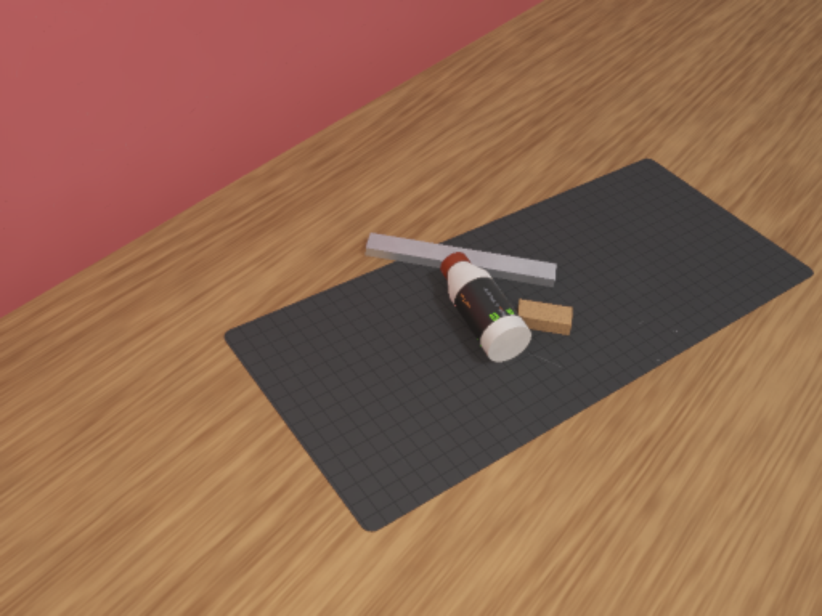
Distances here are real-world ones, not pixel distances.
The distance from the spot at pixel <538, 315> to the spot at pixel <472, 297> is 7 centimetres.
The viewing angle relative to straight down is 45 deg.
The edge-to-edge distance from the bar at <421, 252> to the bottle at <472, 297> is 1 centimetre.
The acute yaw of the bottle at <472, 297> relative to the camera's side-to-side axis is 66 deg.
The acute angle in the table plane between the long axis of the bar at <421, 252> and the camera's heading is 85 deg.
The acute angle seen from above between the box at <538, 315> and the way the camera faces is 86 deg.
